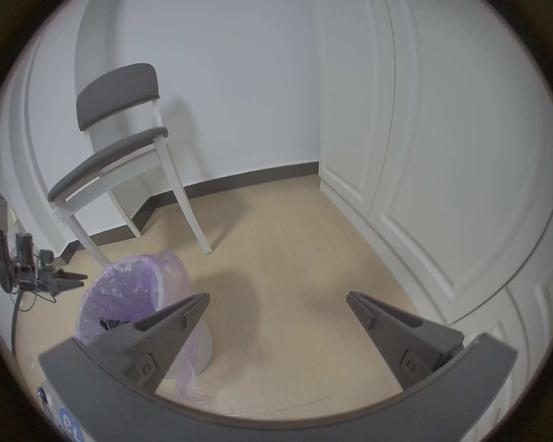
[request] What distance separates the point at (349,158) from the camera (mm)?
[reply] About 473 mm
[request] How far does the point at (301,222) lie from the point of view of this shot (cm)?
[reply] About 61.7 cm
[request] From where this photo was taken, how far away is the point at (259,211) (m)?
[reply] About 0.698 m
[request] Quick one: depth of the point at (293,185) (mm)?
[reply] About 873 mm
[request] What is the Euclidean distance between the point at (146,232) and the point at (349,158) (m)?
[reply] About 1.024 m
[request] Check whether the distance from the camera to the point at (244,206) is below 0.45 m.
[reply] No
